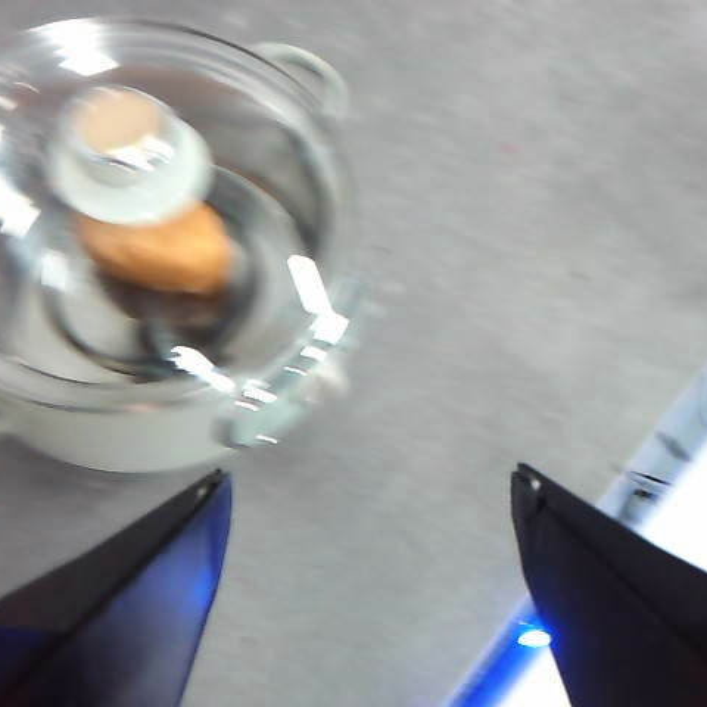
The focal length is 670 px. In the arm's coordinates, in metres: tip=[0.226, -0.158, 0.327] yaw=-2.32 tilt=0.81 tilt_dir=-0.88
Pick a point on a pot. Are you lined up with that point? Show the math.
Pot: pixel (170, 427)
Going straight down, the gripper lands at: (300, 614)
Offset right in the image ≈ -0.075 m
Offset up in the image ≈ 0.081 m
Image right, in the arm's axes = (cos(yaw), sin(yaw)) = (cos(-2.32), sin(-2.32)) = (-0.681, -0.732)
Image up, in the arm's axes = (-sin(yaw), cos(yaw)) = (0.732, -0.681)
Move = offset right × image right + offset up × image up = -0.075 × (-0.681, -0.732) + 0.081 × (0.732, -0.681) = (0.110, 0.000) m
New position = tip + move = (0.226, -0.158) + (0.110, 0.000) = (0.336, -0.158) m
Length of the move = √(0.110² + 0.000²) = 0.110 m
Lined up (within 0.02 m)? 0.110 ≥ 0.02, so no
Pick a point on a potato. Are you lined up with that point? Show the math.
Potato: pixel (161, 248)
Going straight down, the gripper lands at: (300, 614)
Offset right in the image ≈ -0.092 m
Offset up in the image ≈ 0.189 m
Image right, in the arm's axes = (cos(yaw), sin(yaw)) = (cos(-2.32), sin(-2.32)) = (-0.681, -0.732)
Image up, in the arm's axes = (-sin(yaw), cos(yaw)) = (0.732, -0.681)
Move = offset right × image right + offset up × image up = -0.092 × (-0.681, -0.732) + 0.189 × (0.732, -0.681) = (0.201, -0.061) m
New position = tip + move = (0.226, -0.158) + (0.201, -0.061) = (0.427, -0.219) m
Length of the move = √(0.201² + (-0.061)²) = 0.210 m
Lined up (within 0.02 m)? 0.210 ≥ 0.02, so no
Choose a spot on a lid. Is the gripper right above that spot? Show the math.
Lid: pixel (111, 221)
Going straight down, the gripper lands at: (300, 614)
Offset right in the image ≈ -0.103 m
Offset up in the image ≈ 0.161 m
Image right, in the arm's axes = (cos(yaw), sin(yaw)) = (cos(-2.32), sin(-2.32)) = (-0.681, -0.732)
Image up, in the arm's axes = (-sin(yaw), cos(yaw)) = (0.732, -0.681)
Move = offset right × image right + offset up × image up = -0.103 × (-0.681, -0.732) + 0.161 × (0.732, -0.681) = (0.188, -0.034) m
New position = tip + move = (0.226, -0.158) + (0.188, -0.034) = (0.414, -0.192) m
Length of the move = √(0.188² + (-0.034)²) = 0.191 m
Lined up (within 0.02 m)? 0.191 ≥ 0.02, so no
